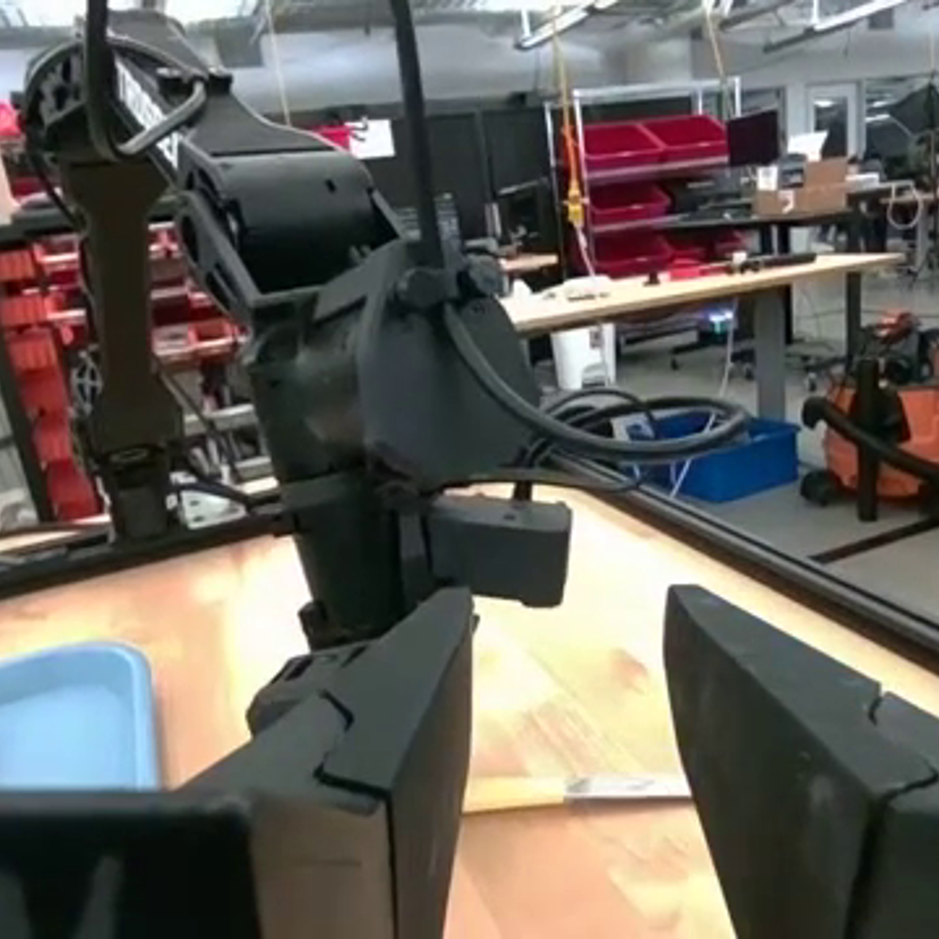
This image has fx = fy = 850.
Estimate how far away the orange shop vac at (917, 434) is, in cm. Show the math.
Real span ~ 55.5 cm
Opposite edges: (914, 316), (920, 503)
Apparent span = sqrt((920 - 914)**2 + (503 - 316)**2) = 187 px
Distance from the camera = focal length * real span / apparent span = 850 * 55.5 / 187 = 252.3 cm
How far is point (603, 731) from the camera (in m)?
0.414
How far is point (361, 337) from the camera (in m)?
0.267
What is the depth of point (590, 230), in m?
3.454
